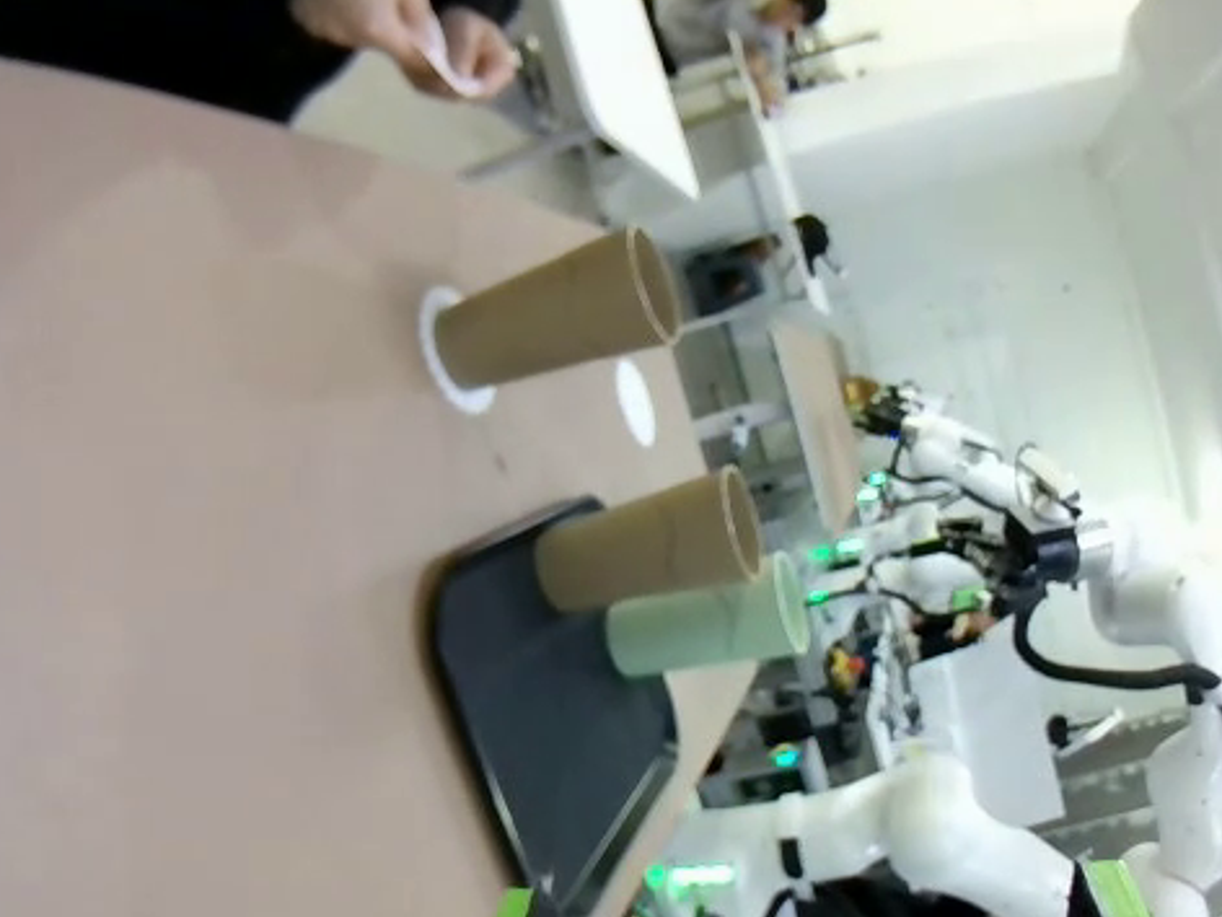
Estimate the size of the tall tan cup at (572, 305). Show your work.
True span ≈ 17.5 cm
Edge pixels: (435, 343), (672, 279)
Span in pixels = √((672 − 435)² + (343 − 279)²) = 245 px
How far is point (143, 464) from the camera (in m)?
0.354
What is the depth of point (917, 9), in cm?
389.7
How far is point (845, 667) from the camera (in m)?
2.639
